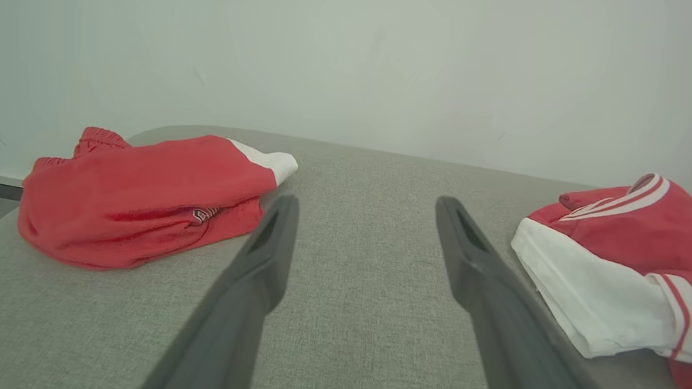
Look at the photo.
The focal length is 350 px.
Question: Which is nearest the camera out of point (616, 88) and point (291, 368)? Tell me briefly.
Answer: Point (291, 368), by the look of it.

Question: How much distance separates the camera from point (452, 361)? Tell me briefly.
Answer: About 22.5 centimeters.

Question: Give me the depth of point (30, 0). Tell me briefly.
Answer: 57.6 centimeters from the camera.

Question: What's the camera's distance to point (104, 207)? Answer in a sentence.
Answer: I'd say 25.2 centimeters.

Question: please estimate depth for point (620, 263)
Answer in a sentence.
Answer: The depth is 26.3 centimeters.

Question: Report the depth value at point (144, 34). Answer in a sentence.
Answer: Its depth is about 59.6 centimeters.

Question: Quick check: how far is point (616, 88) from point (144, 34)? Answer in a sentence.
Answer: That's roughly 85.3 centimeters.

